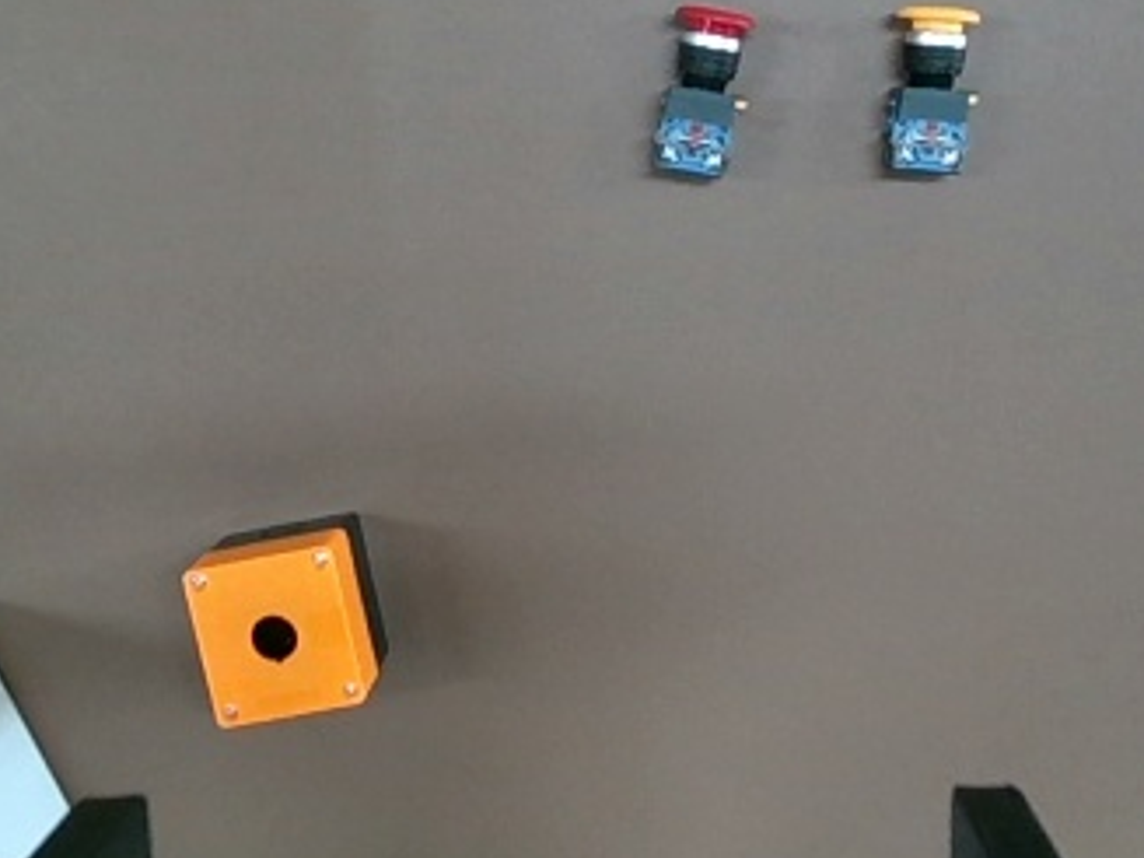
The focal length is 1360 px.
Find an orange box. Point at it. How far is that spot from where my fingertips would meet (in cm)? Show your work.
Where the fingertips would meet: pixel (552, 814), depth ~ 16.4 cm
Orange box: pixel (288, 621), depth ~ 63.1 cm
Ahead = object depth - fingertip depth = 63.1 - 16.4 = 46.7 cm
Right of the fingertips ~ -15.4 cm
Down from the fingertips ~ 8.0 cm
Straight-line distance = sqrt(ahead**2 + right**2 + down**2) = sqrt(46.7**2 + (-15.4)**2 + 8.0**2) = 49.8 cm
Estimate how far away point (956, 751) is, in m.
0.699
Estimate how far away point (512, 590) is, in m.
0.689
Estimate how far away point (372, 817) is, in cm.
70.4
